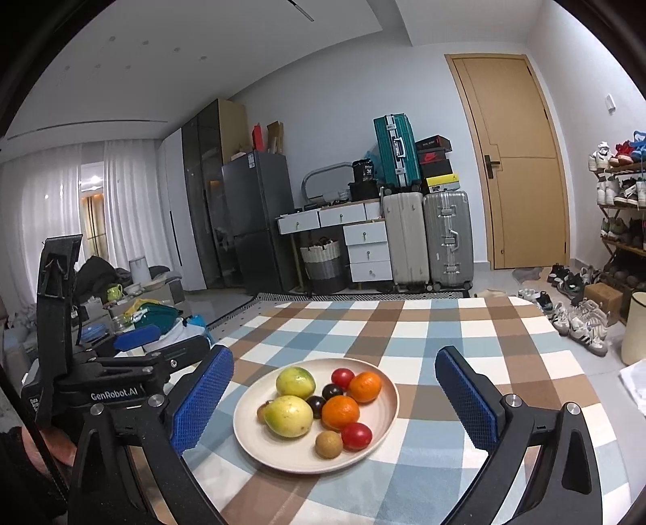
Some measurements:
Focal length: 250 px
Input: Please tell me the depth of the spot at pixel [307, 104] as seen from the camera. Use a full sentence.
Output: The spot at pixel [307, 104] is at a depth of 278 centimeters.
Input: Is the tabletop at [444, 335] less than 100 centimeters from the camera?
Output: Yes.
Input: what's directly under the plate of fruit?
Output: a checkered tablecloth
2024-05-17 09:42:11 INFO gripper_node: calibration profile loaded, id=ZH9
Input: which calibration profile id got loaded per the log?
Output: The loaded calibration profile id is ZH9.
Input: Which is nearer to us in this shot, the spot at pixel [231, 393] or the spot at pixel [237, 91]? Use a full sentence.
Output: Of the spot at pixel [231, 393] and the spot at pixel [237, 91], nearest the camera position is the spot at pixel [231, 393].
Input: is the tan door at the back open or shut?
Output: shut
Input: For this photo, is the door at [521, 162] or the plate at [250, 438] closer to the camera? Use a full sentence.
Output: The nearer to the camera, of the door at [521, 162] and the plate at [250, 438], is the plate.
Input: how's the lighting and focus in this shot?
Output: The room is bright and evenly lit, and the fruit and table look reasonably sharp.
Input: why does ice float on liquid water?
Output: Water expands as it freezes, so ice is less dense than liquid water.
